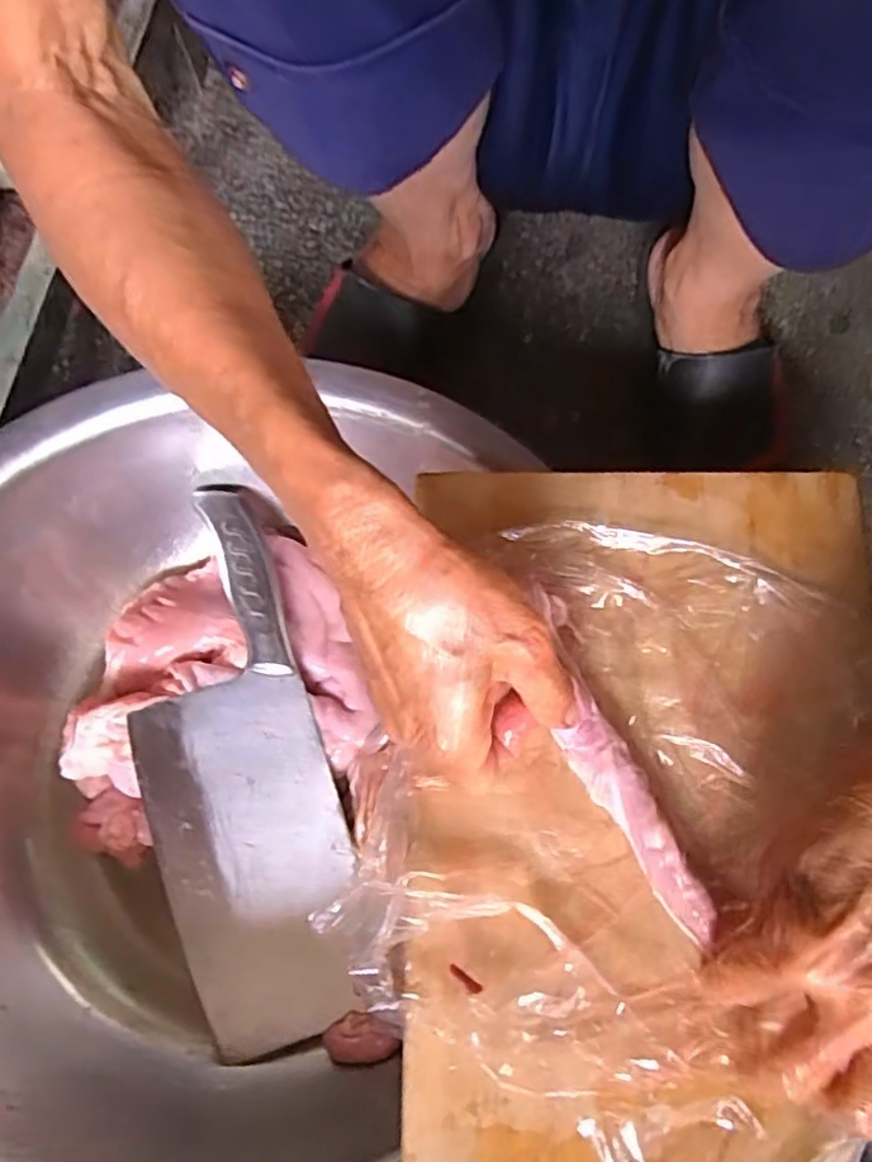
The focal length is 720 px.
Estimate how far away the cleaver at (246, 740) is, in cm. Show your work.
Opposite edges: (200, 489), (350, 1012)
True size ≈ 32.6 cm
Apparent size = √((350 - 200)² + (1012 - 489)²) = 544 px
Distance from the camera = focal length × true size / apparent size = 720 × 32.6 / 544 = 43.1 cm
